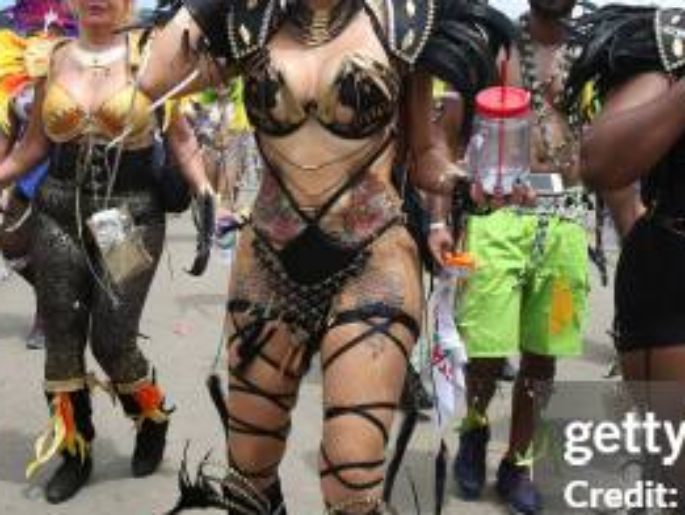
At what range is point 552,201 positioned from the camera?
395cm

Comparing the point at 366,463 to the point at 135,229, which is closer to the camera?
the point at 366,463

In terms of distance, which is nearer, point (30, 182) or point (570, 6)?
point (570, 6)

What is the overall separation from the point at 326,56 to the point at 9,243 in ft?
8.20

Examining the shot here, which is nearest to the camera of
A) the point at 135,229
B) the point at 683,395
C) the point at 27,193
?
the point at 683,395

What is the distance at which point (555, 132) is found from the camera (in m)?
3.96

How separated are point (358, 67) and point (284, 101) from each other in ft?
0.72

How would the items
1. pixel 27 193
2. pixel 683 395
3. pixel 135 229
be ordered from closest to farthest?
pixel 683 395 < pixel 135 229 < pixel 27 193

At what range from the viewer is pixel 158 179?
403cm

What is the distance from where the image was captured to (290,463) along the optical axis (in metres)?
4.41

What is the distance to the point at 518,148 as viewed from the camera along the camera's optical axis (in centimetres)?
248

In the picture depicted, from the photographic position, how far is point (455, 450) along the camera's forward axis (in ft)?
15.5

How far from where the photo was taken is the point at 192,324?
7.30 meters

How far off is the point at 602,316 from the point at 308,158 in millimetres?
6091

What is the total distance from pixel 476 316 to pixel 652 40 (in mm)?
1811

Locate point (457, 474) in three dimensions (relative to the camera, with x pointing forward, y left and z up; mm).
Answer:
(4125, -527, -985)

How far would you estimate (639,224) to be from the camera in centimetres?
250

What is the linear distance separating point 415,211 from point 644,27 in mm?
793

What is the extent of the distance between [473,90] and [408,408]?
3.03 ft

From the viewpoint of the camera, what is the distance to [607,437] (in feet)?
12.3

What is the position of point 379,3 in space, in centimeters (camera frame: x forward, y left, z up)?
(256, -10, 71)

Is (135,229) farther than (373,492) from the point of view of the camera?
Yes

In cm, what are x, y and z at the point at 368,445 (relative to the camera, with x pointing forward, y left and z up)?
(235, -7, -48)
